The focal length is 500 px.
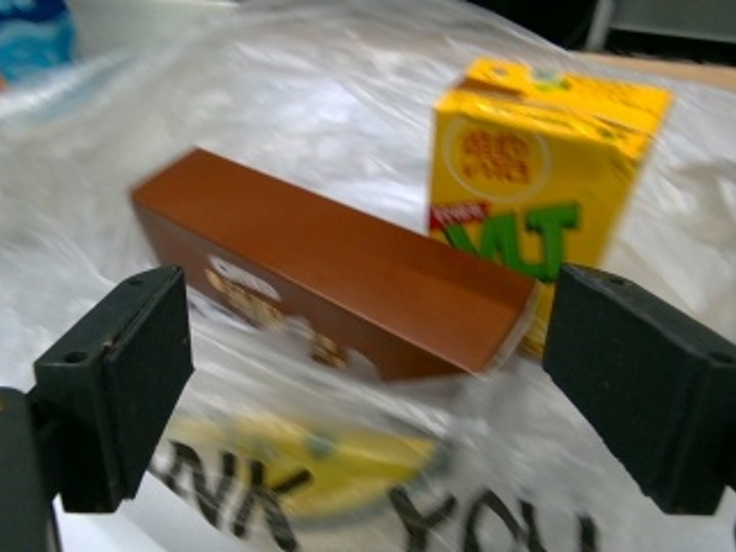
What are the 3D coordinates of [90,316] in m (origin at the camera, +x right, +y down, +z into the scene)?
(-0.043, 0.006, 0.074)

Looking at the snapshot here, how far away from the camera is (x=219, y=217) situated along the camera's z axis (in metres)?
0.215

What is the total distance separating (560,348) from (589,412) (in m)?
0.013

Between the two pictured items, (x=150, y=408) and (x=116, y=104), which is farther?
(x=116, y=104)

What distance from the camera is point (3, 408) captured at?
0.059 m

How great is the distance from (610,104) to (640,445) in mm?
113

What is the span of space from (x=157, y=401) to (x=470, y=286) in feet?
0.414

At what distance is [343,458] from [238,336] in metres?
0.059

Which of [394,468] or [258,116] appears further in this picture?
[258,116]

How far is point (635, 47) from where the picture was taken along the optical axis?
1.685 meters

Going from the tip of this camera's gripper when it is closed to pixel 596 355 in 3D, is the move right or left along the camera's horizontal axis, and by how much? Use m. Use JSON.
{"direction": "right", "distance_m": 0.041}

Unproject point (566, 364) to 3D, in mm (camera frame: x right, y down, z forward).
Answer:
(38, 17, 99)

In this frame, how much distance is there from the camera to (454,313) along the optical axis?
0.175m

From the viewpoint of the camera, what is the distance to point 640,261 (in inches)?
8.13

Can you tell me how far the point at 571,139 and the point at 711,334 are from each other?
3.45 inches

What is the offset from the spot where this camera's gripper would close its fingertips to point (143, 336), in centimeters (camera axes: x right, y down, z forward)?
(-3.3, 0.3, -3.8)

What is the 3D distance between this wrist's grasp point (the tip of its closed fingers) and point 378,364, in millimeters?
75

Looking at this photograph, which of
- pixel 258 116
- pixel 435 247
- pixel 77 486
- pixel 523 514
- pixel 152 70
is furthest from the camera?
pixel 258 116

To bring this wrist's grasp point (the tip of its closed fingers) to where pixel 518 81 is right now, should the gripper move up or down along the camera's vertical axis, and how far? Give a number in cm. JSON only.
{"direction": "up", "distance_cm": 7.1}

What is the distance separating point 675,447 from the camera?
0.075 metres

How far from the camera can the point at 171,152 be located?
0.856ft

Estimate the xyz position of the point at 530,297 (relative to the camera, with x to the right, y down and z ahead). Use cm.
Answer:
(5.6, 0.8, 17.8)

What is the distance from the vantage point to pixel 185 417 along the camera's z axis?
16.5 cm

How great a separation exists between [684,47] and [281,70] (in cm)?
180.4

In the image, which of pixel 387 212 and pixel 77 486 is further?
pixel 387 212

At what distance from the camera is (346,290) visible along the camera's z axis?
0.603 feet

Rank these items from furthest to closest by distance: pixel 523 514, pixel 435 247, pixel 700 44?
pixel 700 44 → pixel 435 247 → pixel 523 514
